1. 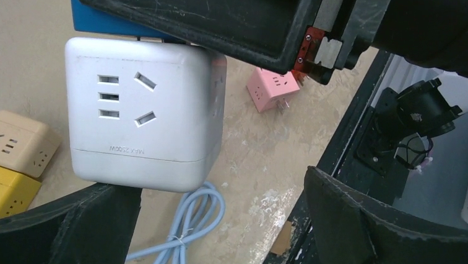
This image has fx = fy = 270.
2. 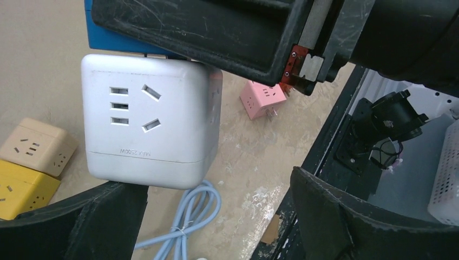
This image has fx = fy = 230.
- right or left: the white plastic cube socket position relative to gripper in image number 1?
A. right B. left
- B.
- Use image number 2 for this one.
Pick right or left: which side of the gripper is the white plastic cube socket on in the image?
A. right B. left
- B.
